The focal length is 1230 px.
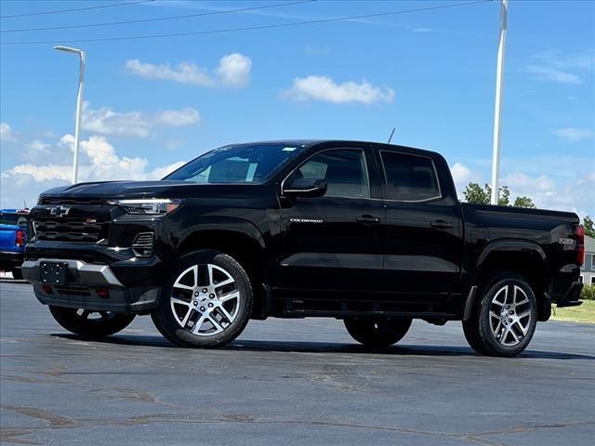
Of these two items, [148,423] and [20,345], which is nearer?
[148,423]

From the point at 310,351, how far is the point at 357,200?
4.77 ft

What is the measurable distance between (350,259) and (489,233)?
1.66m

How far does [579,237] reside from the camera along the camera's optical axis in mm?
12695

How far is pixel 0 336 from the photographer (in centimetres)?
1130

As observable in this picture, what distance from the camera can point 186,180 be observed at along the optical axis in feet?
36.9

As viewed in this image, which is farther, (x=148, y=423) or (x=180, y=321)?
(x=180, y=321)

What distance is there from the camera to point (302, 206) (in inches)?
421

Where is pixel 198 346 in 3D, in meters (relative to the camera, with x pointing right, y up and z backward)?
(-0.82, -1.02, -10.25)

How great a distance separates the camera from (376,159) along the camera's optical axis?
11.5 meters

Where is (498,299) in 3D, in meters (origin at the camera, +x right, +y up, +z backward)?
(1.97, -0.75, -12.06)

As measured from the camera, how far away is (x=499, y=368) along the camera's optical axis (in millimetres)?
10430

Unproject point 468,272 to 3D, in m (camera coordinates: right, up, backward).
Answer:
(1.63, -0.47, -11.74)

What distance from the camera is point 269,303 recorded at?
10.6 meters

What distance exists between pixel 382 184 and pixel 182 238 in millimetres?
2169

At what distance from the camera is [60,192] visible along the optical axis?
10.8 meters

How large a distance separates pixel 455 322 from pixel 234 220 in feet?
39.3

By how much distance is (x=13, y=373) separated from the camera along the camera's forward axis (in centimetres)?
831

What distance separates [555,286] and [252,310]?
11.3ft

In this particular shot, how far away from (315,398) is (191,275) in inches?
113

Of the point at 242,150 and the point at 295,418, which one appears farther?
the point at 242,150
